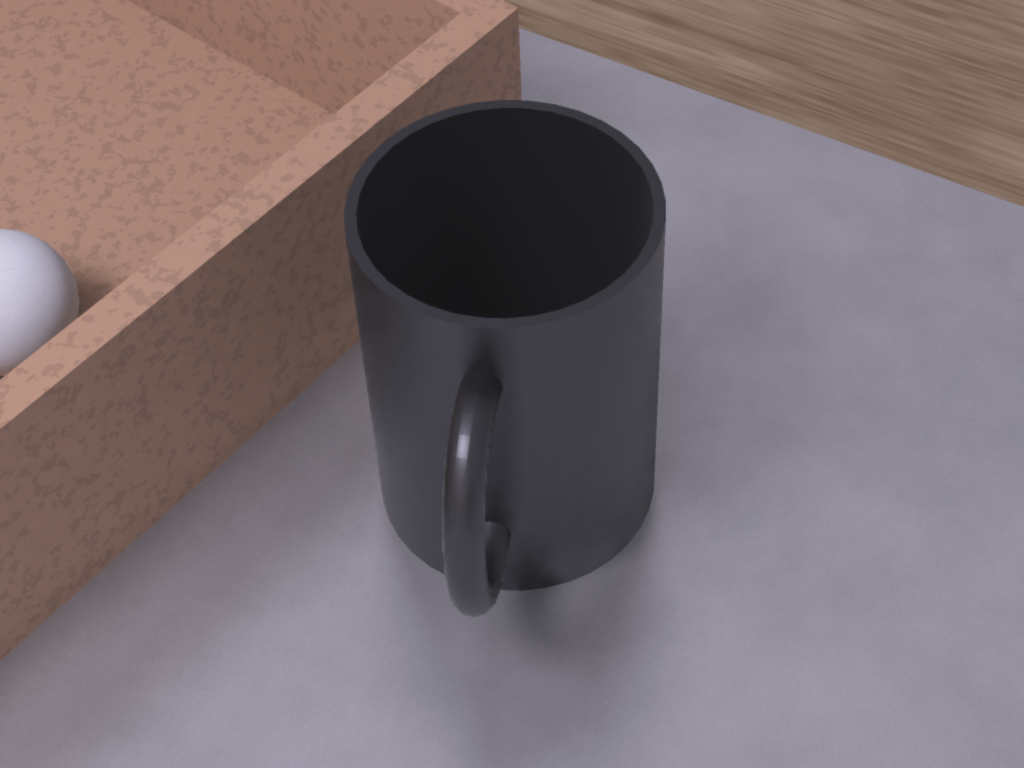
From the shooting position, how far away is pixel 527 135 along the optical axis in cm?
47.8

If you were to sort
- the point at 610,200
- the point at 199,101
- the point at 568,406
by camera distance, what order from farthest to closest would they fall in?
the point at 199,101 → the point at 610,200 → the point at 568,406

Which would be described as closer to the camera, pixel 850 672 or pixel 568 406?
pixel 568 406

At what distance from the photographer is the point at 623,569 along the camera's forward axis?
0.508m

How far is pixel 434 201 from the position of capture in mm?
488

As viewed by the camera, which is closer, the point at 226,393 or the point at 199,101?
the point at 226,393

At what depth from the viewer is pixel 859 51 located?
38.44 inches

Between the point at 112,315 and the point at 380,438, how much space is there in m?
0.076

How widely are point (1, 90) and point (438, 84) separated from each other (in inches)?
7.41

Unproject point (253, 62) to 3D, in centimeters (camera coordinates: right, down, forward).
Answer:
(-8.8, -11.0, 63.9)

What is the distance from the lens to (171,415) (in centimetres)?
50.5

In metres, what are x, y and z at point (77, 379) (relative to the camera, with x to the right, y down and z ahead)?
(-0.108, -0.001, 0.465)

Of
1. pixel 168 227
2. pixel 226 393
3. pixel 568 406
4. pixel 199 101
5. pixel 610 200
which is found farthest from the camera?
pixel 199 101

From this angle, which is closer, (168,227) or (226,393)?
(226,393)

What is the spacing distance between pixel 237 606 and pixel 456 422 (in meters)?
0.112

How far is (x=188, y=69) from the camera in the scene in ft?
2.110

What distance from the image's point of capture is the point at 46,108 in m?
0.632

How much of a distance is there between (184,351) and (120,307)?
0.088 feet

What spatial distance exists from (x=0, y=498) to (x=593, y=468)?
14.8cm

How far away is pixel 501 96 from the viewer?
0.562 metres

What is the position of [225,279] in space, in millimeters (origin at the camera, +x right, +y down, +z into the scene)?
(-76, -28, 494)

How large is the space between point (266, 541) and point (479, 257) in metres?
0.098

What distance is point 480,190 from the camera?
492 millimetres
